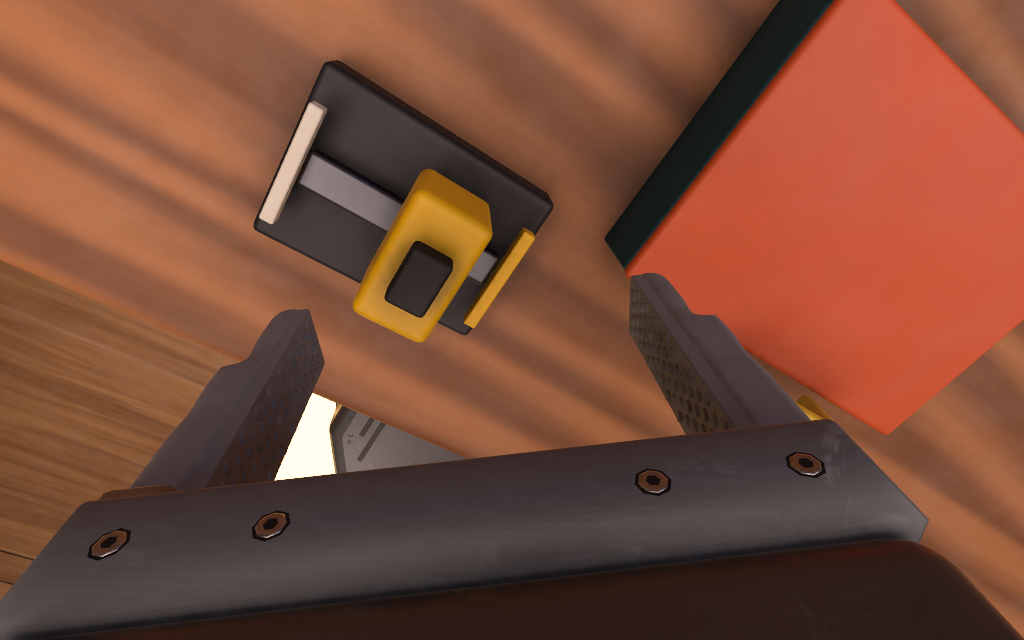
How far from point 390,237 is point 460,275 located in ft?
0.094

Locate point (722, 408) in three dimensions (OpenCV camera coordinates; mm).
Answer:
(41, 17, 102)

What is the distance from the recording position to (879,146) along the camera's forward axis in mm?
206

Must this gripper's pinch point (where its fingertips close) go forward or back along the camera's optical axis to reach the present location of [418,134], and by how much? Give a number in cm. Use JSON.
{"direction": "forward", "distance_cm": 5.4}

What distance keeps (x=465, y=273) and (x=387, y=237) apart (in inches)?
1.27

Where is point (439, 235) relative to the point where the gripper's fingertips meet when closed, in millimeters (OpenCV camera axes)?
(-14, -30, 24)

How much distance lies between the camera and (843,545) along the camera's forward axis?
0.061 m

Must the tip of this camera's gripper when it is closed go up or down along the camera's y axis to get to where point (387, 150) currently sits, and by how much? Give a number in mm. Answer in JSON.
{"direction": "up", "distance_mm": 71}

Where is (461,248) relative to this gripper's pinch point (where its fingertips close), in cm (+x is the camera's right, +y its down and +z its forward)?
(-0.7, -2.6, 2.7)

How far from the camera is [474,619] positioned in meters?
0.055

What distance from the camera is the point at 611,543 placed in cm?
6.2

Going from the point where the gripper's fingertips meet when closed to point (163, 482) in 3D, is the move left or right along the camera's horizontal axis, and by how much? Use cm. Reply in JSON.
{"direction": "left", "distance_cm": 5.1}

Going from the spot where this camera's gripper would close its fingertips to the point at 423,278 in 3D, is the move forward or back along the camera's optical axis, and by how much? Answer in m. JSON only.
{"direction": "forward", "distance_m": 0.021}

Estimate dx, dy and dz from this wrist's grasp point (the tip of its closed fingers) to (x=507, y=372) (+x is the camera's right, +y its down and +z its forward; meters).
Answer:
(0.009, 0.030, 0.137)

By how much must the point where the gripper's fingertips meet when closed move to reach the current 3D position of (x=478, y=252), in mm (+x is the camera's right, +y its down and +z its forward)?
(-1, -25, 29)

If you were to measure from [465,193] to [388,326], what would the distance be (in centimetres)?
6.1

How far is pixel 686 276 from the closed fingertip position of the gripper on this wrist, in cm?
10.9

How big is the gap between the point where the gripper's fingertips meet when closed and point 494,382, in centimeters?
14.4

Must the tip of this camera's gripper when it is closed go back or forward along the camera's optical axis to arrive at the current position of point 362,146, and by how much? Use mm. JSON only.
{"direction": "forward", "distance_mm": 54}

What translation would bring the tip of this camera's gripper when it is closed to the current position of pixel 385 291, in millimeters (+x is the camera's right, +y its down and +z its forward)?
(-36, -11, 33)
